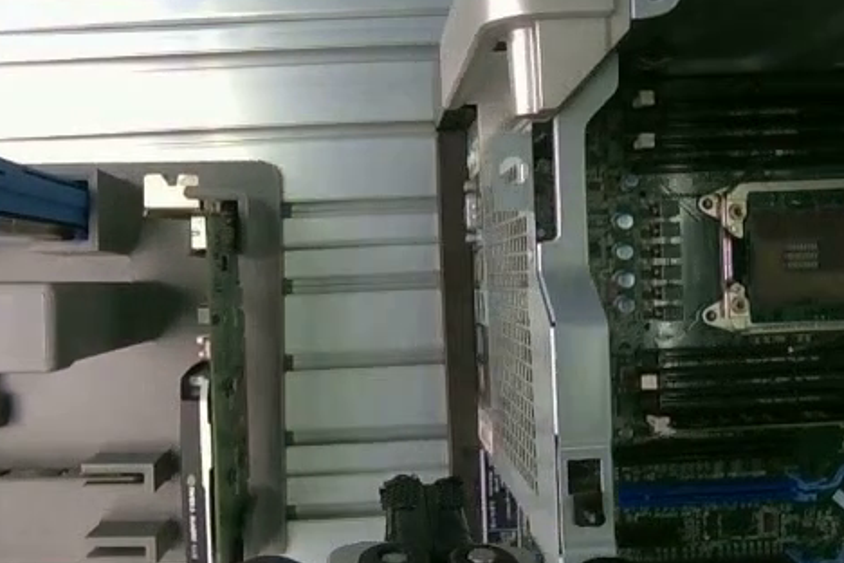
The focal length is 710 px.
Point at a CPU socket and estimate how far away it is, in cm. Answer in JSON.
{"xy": [803, 242], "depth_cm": 35.6}
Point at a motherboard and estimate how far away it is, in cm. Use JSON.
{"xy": [778, 215], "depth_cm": 35.5}
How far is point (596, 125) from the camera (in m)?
0.353
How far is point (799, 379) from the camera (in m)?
0.357
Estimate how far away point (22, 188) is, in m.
0.266
